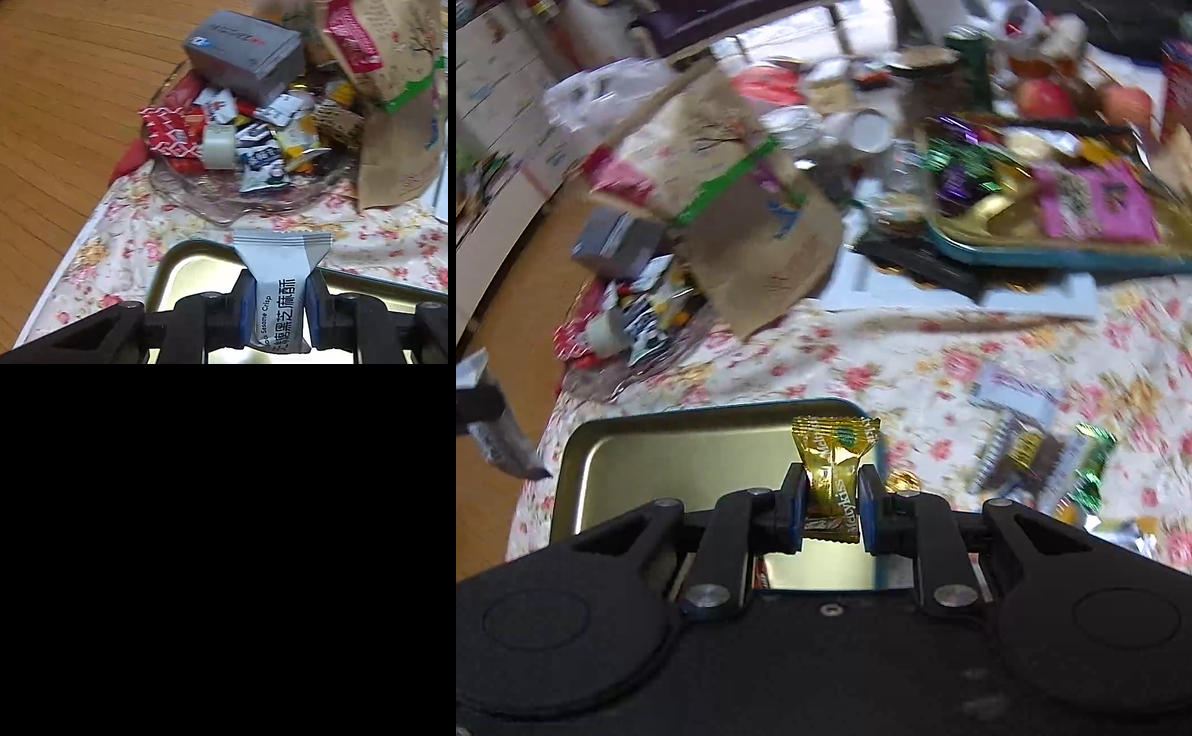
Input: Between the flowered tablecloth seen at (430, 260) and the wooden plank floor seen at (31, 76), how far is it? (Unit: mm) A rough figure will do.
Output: roughly 1140mm
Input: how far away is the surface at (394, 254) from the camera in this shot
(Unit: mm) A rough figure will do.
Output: roughly 337mm
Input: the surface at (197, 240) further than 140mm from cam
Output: yes
